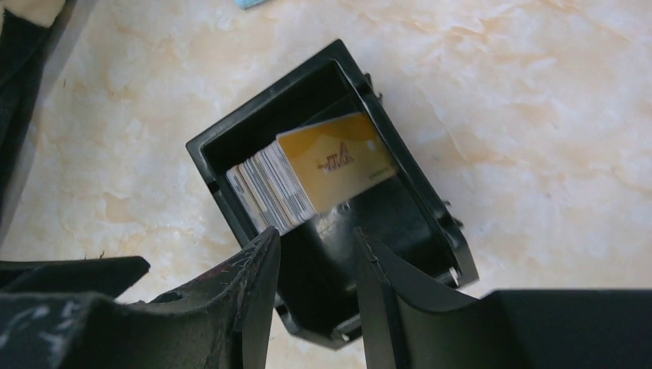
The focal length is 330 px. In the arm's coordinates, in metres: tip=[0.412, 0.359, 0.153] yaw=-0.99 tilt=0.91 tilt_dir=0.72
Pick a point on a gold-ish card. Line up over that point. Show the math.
Gold-ish card: at (336, 151)
Where the gripper would land: (347, 215)
Gap right in the picture ≈ -0.003 m
Gap up in the picture ≈ 0.046 m
Picture right, in the arm's axes = (cos(yaw), sin(yaw)) = (cos(-0.99), sin(-0.99)) = (0.549, -0.836)
Picture up, in the arm's axes = (-sin(yaw), cos(yaw)) = (0.836, 0.549)
Move = gap right × picture right + gap up × picture up = -0.003 × (0.549, -0.836) + 0.046 × (0.836, 0.549) = (0.037, 0.028) m
New position = tip + move = (0.412, 0.359) + (0.037, 0.028) = (0.449, 0.387) m
Length of the move = √(0.037² + 0.028²) = 0.046 m
Already lined up (within 0.02 m)? 0.046 ≥ 0.02, so no
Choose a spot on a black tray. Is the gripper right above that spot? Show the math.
Black tray: at (324, 90)
Where the gripper would land: (347, 215)
Gap right in the picture ≈ -0.012 m
Gap up in the picture ≈ 0.091 m
Picture right, in the arm's axes = (cos(yaw), sin(yaw)) = (cos(-0.99), sin(-0.99)) = (0.549, -0.836)
Picture up, in the arm's axes = (-sin(yaw), cos(yaw)) = (0.836, 0.549)
Move = gap right × picture right + gap up × picture up = -0.012 × (0.549, -0.836) + 0.091 × (0.836, 0.549) = (0.069, 0.060) m
New position = tip + move = (0.412, 0.359) + (0.069, 0.060) = (0.481, 0.419) m
Length of the move = √(0.069² + 0.060²) = 0.091 m
Lined up (within 0.02 m)? 0.091 ≥ 0.02, so no
